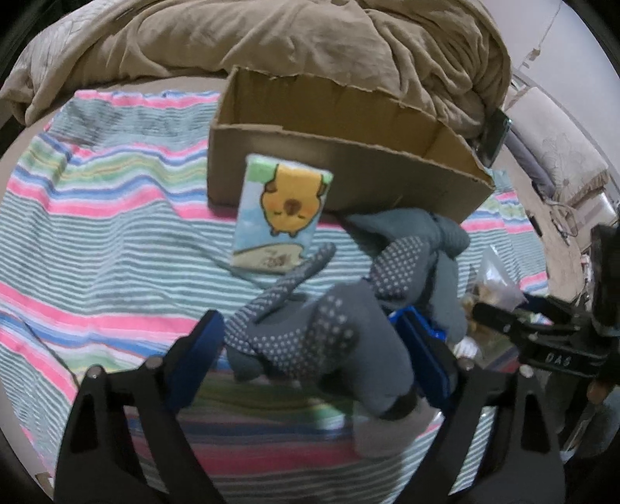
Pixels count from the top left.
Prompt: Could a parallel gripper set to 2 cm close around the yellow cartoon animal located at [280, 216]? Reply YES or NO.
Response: NO

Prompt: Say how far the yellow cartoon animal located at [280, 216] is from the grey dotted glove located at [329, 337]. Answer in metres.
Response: Somewhere around 0.068 m.

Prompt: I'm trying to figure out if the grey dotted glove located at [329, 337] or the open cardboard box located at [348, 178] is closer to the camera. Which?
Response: Going with the grey dotted glove.

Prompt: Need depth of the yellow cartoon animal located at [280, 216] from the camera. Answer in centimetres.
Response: It's 12.3 cm away.

